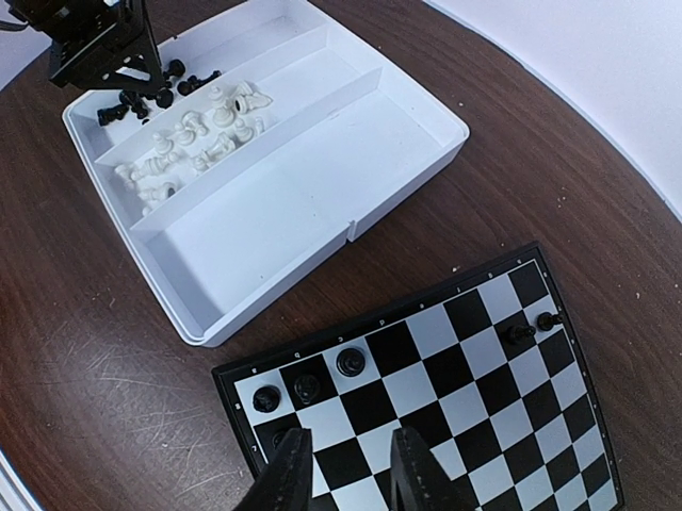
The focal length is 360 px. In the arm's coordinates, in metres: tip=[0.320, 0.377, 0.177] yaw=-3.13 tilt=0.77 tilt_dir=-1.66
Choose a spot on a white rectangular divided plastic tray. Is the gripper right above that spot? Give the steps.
White rectangular divided plastic tray: pixel (354, 137)
Going straight down, the gripper lands at: (331, 407)
Error right in the picture ≈ 0.020 m
Error up in the picture ≈ 0.221 m
Picture right, in the arm's axes = (cos(yaw), sin(yaw)) = (cos(-3.13), sin(-3.13)) = (-1.000, -0.012)
Picture up, in the arm's axes = (-sin(yaw), cos(yaw)) = (0.012, -1.000)
Move = error right × picture right + error up × picture up = 0.020 × (-1.000, -0.012) + 0.221 × (0.012, -1.000) = (-0.017, -0.221) m
New position = tip + move = (0.320, 0.377) + (-0.017, -0.221) = (0.303, 0.156) m
Distance to move = √((-0.017)² + (-0.221)²) = 0.222 m
Lined up (within 0.02 m)? 0.222 ≥ 0.02, so no
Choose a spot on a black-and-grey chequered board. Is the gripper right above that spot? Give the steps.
Black-and-grey chequered board: pixel (507, 415)
Going straight down, the gripper lands at: (331, 407)
Error right in the picture ≈ 0.132 m
Error up in the picture ≈ -0.017 m
Picture right, in the arm's axes = (cos(yaw), sin(yaw)) = (cos(-3.13), sin(-3.13)) = (-1.000, -0.012)
Picture up, in the arm's axes = (-sin(yaw), cos(yaw)) = (0.012, -1.000)
Move = error right × picture right + error up × picture up = 0.132 × (-1.000, -0.012) + (-0.017) × (0.012, -1.000) = (-0.132, 0.015) m
New position = tip + move = (0.320, 0.377) + (-0.132, 0.015) = (0.188, 0.392) m
Distance to move = √((-0.132)² + 0.015²) = 0.133 m
Lined up (within 0.02 m)? 0.133 ≥ 0.02, so no
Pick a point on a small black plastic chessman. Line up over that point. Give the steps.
Small black plastic chessman: pixel (548, 319)
Going straight down, the gripper lands at: (331, 407)
Error right in the picture ≈ 0.171 m
Error up in the picture ≈ 0.055 m
Picture right, in the arm's axes = (cos(yaw), sin(yaw)) = (cos(-3.13), sin(-3.13)) = (-1.000, -0.012)
Picture up, in the arm's axes = (-sin(yaw), cos(yaw)) = (0.012, -1.000)
Move = error right × picture right + error up × picture up = 0.171 × (-1.000, -0.012) + 0.055 × (0.012, -1.000) = (-0.170, -0.057) m
New position = tip + move = (0.320, 0.377) + (-0.170, -0.057) = (0.150, 0.320) m
Distance to move = √((-0.170)² + (-0.057)²) = 0.179 m
Lined up already (within 0.02 m)? 0.179 ≥ 0.02, so no
